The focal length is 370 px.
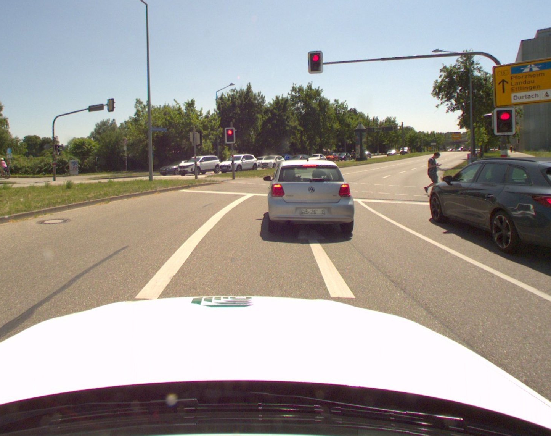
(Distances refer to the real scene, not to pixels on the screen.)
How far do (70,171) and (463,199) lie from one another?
1354 inches

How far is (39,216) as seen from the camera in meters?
9.13

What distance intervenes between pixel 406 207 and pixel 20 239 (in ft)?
32.4

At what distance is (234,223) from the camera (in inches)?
342

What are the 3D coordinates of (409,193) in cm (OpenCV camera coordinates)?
(512, -104, 1571)

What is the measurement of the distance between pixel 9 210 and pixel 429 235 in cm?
1000

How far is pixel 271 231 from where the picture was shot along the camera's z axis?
778cm

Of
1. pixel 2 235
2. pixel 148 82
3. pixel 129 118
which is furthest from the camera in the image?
pixel 129 118

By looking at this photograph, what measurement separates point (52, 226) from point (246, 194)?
8.07m

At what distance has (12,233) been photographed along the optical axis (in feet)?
23.1

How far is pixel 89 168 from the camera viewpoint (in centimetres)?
3648

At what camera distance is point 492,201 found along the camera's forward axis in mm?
6747

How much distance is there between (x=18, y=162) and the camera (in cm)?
3844

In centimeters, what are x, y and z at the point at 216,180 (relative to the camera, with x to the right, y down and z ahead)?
(-381, -227, 2252)

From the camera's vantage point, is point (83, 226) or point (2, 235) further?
point (83, 226)

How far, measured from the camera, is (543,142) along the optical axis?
277ft

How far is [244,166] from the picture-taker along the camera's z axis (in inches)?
1267

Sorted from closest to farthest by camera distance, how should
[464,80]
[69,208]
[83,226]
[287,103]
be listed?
[83,226]
[69,208]
[464,80]
[287,103]

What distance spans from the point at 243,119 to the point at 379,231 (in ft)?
137

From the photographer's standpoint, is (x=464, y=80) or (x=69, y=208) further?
(x=464, y=80)

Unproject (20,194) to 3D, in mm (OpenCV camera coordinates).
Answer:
(-9817, -785, 12849)

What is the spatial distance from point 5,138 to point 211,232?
6043 centimetres

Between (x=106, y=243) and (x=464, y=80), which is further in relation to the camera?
(x=464, y=80)
